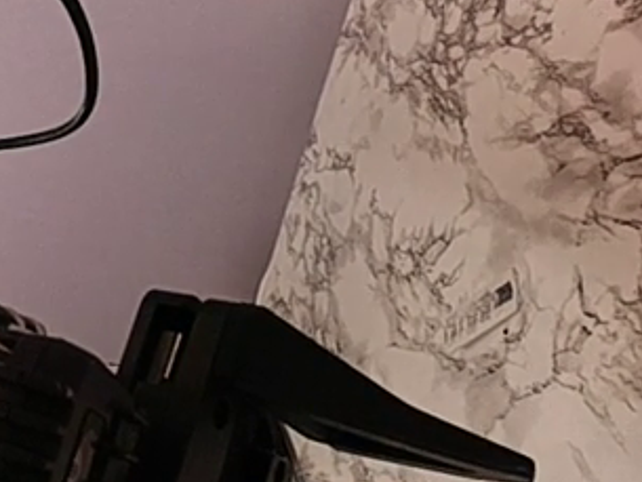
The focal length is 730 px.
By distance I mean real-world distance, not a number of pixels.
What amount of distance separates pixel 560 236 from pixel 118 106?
1.983ft

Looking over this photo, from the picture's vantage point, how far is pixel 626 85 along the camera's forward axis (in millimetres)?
295

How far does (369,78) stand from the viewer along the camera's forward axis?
637 mm

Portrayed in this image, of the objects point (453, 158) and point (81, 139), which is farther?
point (81, 139)

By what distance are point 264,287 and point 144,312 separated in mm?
640

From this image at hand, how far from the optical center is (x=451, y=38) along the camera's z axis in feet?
1.595

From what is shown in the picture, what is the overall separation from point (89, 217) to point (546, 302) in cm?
62.9

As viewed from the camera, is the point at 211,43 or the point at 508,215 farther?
the point at 211,43

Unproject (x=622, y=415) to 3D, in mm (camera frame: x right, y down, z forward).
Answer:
(114, 66, 254)

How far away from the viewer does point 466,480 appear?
0.344m

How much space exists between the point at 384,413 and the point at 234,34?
27.79 inches

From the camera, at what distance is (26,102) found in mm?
771

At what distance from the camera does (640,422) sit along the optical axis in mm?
244

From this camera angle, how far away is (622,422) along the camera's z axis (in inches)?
9.96

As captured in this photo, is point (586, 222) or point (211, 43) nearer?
point (586, 222)

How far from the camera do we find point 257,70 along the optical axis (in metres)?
0.818

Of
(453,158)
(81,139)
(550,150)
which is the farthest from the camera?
(81,139)

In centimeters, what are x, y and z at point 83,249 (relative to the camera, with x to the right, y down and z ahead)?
(-28.2, 0.9, 83.1)

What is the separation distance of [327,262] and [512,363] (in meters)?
0.312

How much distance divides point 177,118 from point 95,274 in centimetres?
21.1

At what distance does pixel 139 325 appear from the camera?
177 mm

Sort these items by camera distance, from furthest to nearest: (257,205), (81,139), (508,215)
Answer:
(257,205) → (81,139) → (508,215)

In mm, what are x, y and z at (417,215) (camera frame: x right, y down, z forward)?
(63, -17, 473)
